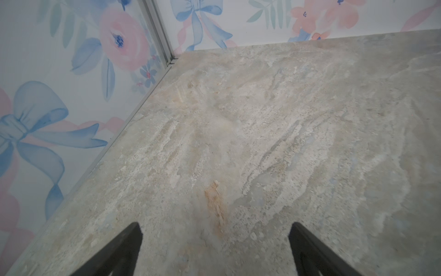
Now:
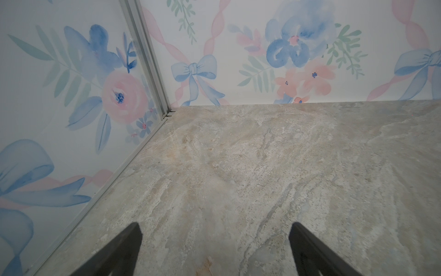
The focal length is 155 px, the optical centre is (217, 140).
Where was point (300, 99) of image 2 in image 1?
[319, 35]
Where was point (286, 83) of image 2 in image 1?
[304, 14]
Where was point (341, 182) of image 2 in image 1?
[351, 117]
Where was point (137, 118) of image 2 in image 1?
[140, 66]
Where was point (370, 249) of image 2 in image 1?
[368, 173]
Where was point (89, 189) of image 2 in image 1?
[105, 134]
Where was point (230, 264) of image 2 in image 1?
[234, 185]
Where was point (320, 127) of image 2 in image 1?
[337, 64]
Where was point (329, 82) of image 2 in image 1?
[358, 9]
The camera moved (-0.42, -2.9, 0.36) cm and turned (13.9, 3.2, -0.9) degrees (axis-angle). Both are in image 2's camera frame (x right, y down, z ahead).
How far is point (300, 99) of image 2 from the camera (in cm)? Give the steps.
Same point in image 1: (319, 35)
Lens distortion: small, but non-square pixels can throw off triangulation
Depth ≈ 44.3 cm
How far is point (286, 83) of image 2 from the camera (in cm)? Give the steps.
Same point in image 1: (304, 14)
Lens distortion: small, but non-square pixels can throw off triangulation
Depth ≈ 42.8 cm
